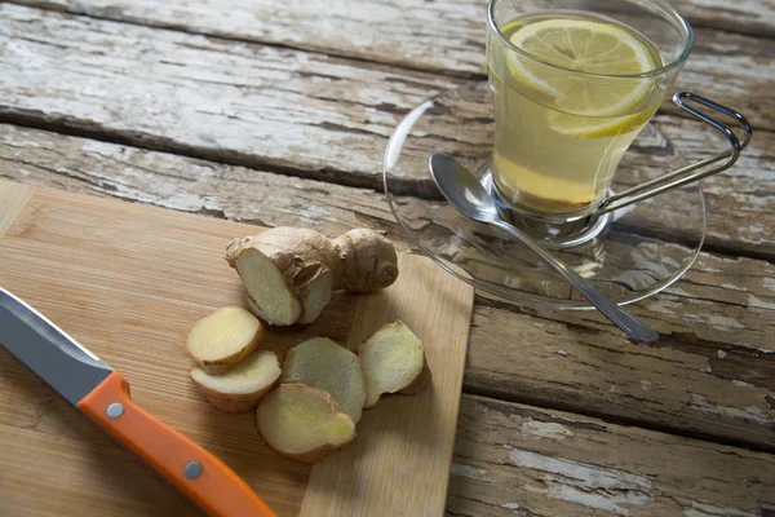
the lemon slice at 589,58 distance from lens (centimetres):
47.8
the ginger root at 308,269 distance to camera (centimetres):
45.5
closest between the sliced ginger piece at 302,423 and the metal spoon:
sliced ginger piece
